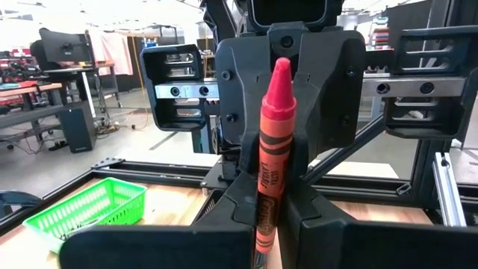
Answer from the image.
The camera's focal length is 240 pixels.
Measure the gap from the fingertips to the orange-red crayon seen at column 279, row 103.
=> I estimate 5.4 centimeters.
